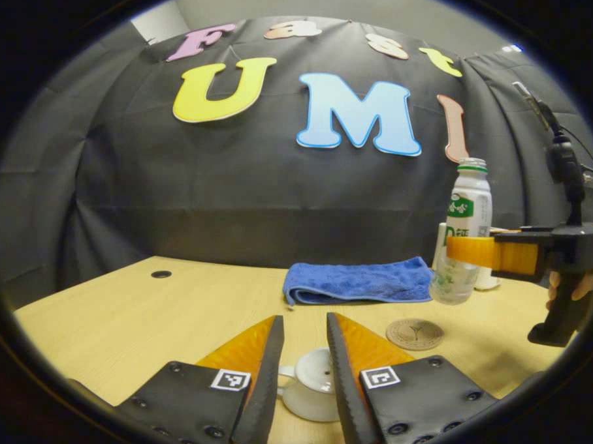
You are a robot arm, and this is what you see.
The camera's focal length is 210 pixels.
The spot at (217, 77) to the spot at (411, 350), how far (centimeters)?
94.1 cm
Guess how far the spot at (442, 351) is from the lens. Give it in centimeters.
17.2 cm
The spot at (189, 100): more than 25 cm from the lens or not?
Yes
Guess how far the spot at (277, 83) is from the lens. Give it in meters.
0.531 m
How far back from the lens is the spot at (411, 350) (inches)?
7.6 in
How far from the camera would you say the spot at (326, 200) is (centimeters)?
55.1 cm
